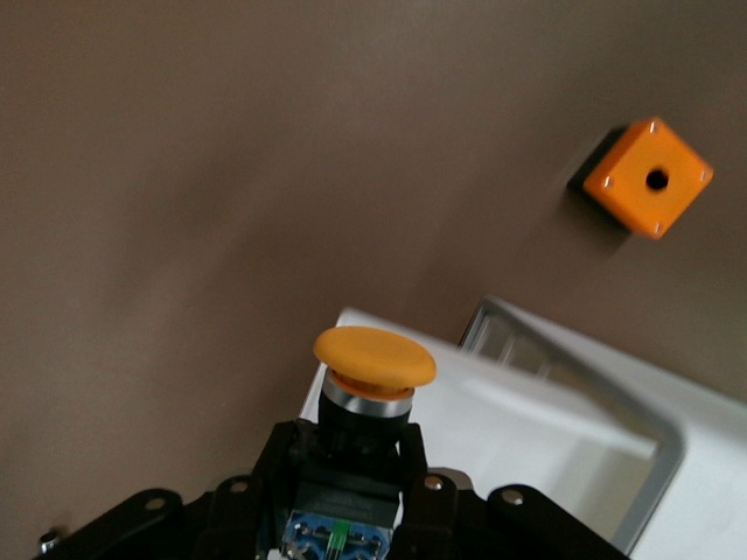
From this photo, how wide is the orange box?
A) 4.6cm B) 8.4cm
B
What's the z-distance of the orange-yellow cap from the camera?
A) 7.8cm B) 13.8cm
B
